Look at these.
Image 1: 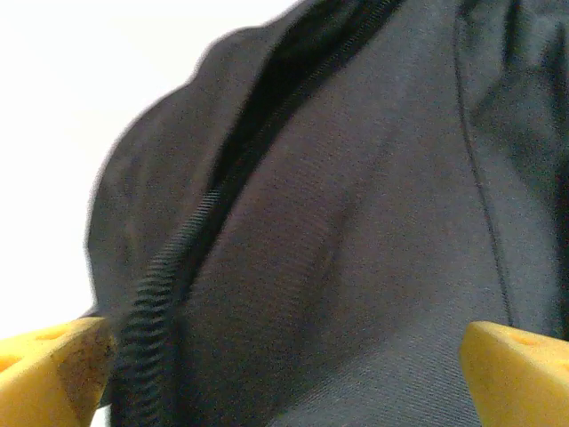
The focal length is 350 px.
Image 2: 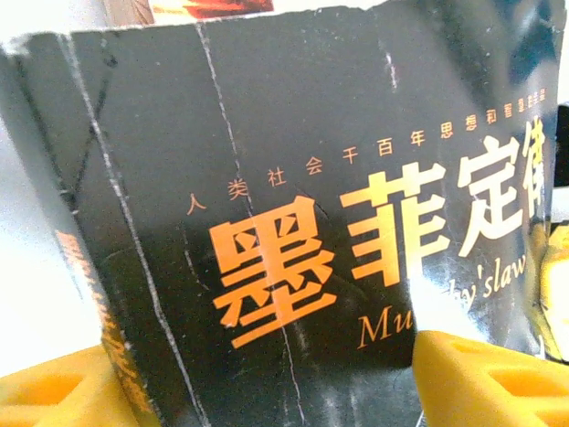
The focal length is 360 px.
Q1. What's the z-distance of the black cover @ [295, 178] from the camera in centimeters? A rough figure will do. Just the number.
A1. 7

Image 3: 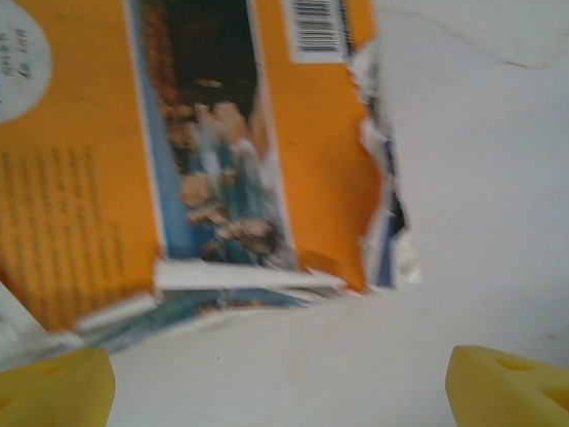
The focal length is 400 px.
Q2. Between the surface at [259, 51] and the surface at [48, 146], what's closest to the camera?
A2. surface at [48, 146]

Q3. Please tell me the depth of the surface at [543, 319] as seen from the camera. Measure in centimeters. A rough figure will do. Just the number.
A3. 25

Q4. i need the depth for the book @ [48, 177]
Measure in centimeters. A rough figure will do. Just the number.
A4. 14

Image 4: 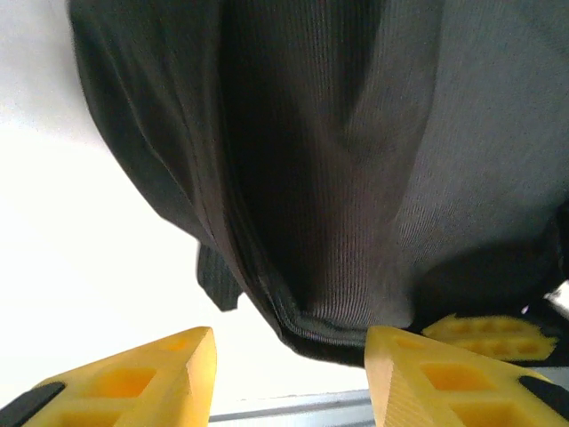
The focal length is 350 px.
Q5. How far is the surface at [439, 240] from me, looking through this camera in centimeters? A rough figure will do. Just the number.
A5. 16

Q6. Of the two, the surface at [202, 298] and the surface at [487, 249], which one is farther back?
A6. surface at [202, 298]

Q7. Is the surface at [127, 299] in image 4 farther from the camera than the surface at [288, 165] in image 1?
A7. yes

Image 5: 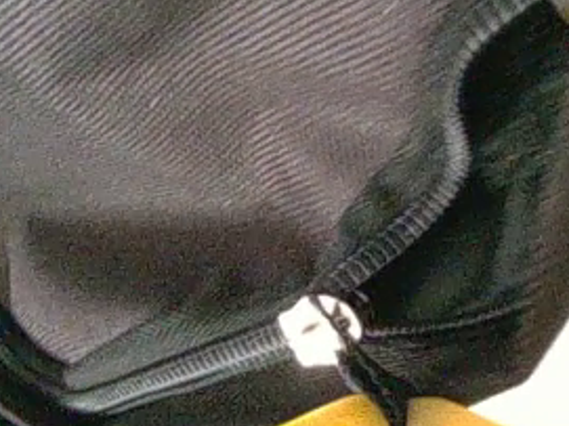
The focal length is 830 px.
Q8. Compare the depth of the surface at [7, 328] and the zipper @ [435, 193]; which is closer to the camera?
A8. zipper @ [435, 193]

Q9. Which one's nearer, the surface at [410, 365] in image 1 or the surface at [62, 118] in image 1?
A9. surface at [410, 365] in image 1

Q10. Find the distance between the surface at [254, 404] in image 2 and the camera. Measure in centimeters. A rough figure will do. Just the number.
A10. 7

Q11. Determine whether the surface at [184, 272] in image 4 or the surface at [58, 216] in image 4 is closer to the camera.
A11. surface at [58, 216] in image 4

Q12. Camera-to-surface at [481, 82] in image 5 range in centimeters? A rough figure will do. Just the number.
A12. 8

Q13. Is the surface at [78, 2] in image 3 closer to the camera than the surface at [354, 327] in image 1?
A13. no

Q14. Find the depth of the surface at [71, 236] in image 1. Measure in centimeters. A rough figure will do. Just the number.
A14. 18

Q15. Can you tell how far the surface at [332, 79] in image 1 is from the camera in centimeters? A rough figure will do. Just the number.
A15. 12

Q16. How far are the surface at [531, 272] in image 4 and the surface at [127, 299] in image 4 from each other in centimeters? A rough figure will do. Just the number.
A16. 22

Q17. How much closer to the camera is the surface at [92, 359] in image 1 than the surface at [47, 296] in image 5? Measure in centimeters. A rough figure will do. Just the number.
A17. 11

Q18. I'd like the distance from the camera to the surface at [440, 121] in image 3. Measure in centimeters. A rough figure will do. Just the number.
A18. 23

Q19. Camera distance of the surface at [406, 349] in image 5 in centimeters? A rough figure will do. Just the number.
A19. 10

